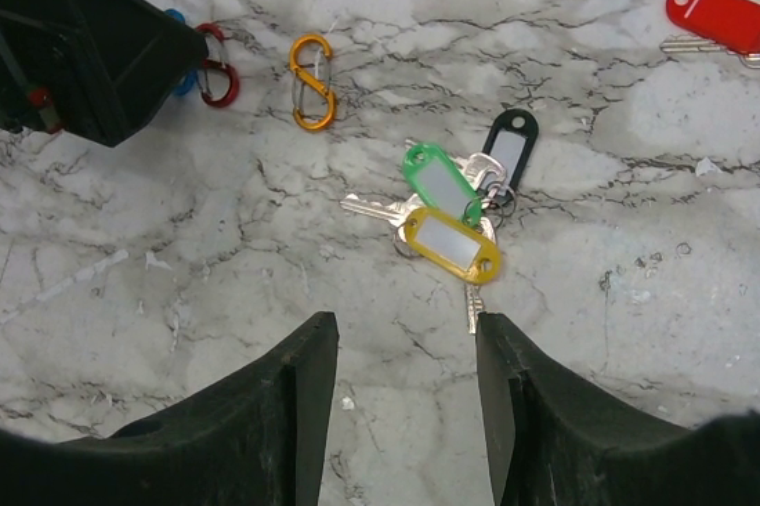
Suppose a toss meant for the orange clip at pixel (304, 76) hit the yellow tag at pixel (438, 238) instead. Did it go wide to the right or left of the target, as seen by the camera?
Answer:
right
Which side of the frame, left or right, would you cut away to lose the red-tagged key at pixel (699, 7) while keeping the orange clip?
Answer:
right
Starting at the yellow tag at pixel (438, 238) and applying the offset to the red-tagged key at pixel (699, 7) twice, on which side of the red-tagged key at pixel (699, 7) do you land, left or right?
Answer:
right
